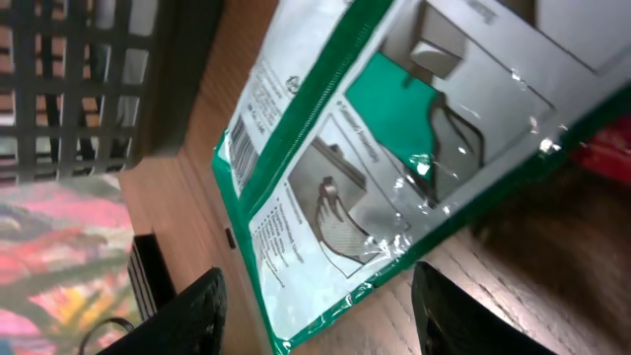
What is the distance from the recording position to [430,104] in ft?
0.31

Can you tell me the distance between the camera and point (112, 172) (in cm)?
26.9

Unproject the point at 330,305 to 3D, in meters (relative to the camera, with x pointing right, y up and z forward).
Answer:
(0.007, -0.052, 0.129)

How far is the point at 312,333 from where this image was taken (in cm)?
13.9

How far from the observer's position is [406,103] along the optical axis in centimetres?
10.0

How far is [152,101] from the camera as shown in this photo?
245mm

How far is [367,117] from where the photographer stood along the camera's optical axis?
0.11m

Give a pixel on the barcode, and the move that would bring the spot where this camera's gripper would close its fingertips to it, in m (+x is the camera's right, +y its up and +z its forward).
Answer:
(242, 149), offset (-0.040, 0.050, 0.090)

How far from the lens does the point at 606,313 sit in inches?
3.29

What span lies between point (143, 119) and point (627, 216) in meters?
0.28

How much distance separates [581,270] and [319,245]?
0.08 meters

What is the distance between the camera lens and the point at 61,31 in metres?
0.18

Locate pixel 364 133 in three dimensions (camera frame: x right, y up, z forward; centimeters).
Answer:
(1.8, 1.5, 11.2)

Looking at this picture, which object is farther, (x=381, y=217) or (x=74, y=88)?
(x=74, y=88)

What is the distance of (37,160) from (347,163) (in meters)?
0.23

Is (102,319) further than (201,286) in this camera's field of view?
Yes

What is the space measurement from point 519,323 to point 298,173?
0.10 metres

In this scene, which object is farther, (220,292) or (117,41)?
(117,41)
